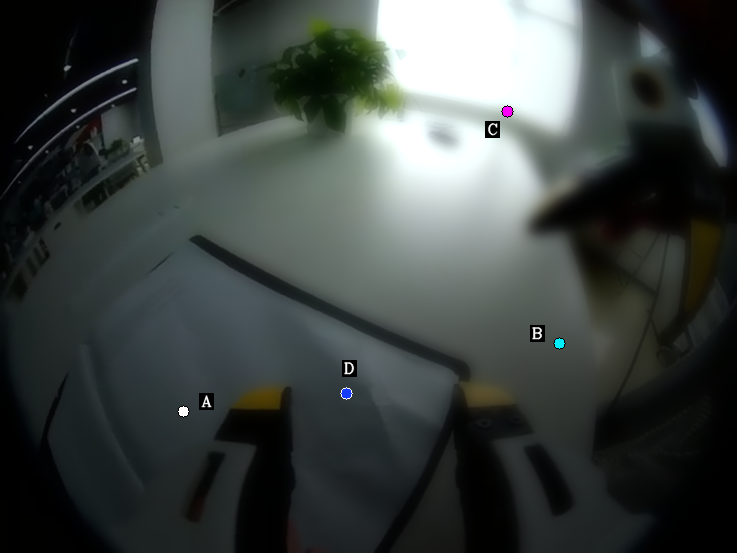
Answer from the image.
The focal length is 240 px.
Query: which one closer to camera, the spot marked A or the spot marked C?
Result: The spot marked A.
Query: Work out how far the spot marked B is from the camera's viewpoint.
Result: About 16 cm.
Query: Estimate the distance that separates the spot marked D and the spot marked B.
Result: About 18 cm.
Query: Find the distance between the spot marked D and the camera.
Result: About 12 cm.
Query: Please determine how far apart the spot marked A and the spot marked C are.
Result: About 235 cm.
